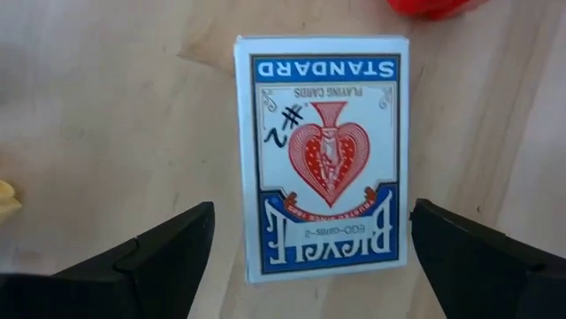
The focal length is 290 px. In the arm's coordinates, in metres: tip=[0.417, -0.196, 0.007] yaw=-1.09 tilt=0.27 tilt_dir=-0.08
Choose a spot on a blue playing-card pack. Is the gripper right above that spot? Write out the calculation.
Blue playing-card pack: pixel (323, 151)
Going straight down, the gripper lands at: (311, 211)
Gap right in the image ~ 0.004 m
Gap up in the image ~ 0.023 m
Image right, in the arm's axes = (cos(yaw), sin(yaw)) = (cos(-1.09), sin(-1.09)) = (0.462, -0.887)
Image up, in the arm's axes = (-sin(yaw), cos(yaw)) = (0.887, 0.462)
Move = gap right * image right + gap up * image up = 0.004 * (0.462, -0.887) + 0.023 * (0.887, 0.462) = (0.022, 0.007) m
Goal = tip + move = (0.417, -0.196) + (0.022, 0.007) = (0.439, -0.189) m
Distance to move = sqrt(0.022**2 + 0.007**2) = 0.023 m
Lined up (within 0.02 m)? 0.023 >= 0.02, so no
